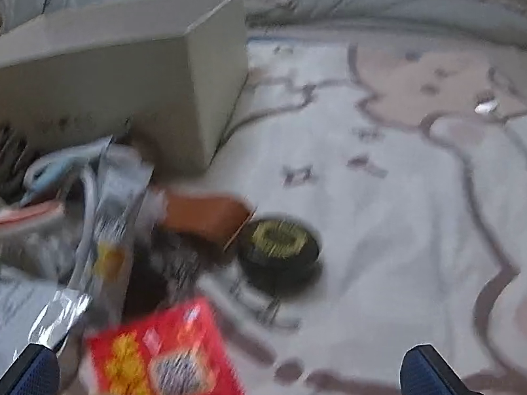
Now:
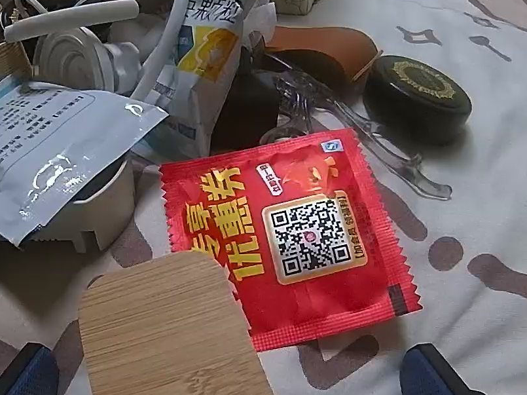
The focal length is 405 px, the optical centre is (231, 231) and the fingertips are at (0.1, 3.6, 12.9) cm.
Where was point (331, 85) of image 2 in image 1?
[210, 253]
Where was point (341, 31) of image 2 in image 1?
[220, 202]
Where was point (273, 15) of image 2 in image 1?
[163, 200]
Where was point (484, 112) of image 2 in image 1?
[340, 247]
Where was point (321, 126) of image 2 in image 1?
[198, 290]
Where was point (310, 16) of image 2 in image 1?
[209, 171]
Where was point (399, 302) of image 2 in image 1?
out of view
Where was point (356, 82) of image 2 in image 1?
[229, 247]
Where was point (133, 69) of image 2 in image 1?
[68, 258]
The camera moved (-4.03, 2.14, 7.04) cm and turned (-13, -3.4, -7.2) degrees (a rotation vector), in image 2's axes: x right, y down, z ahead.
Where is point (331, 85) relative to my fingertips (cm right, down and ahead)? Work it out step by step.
Match in image 1: (210, 253)
Lens distortion: too large to triangulate
Depth by eye ≈ 16.5 cm
Right of the camera ≈ 4.4 cm
Down from the camera ≈ -6.4 cm
Offset = (right, down, depth) − fingertips = (4.4, -6.4, 16.5) − (0.1, 3.6, 12.9) = (4.3, -10.0, 3.6) cm
Between the fingers? no
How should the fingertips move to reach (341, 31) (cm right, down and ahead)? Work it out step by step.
Match in image 1: (220, 202)
Lens distortion: too large to triangulate
Depth by eye ≈ 17.9 cm
Right of the camera ≈ 5.5 cm
Down from the camera ≈ -10.0 cm
Offset = (right, down, depth) − fingertips = (5.5, -10.0, 17.9) − (0.1, 3.6, 12.9) = (5.4, -13.6, 5.0) cm
Between the fingers? no
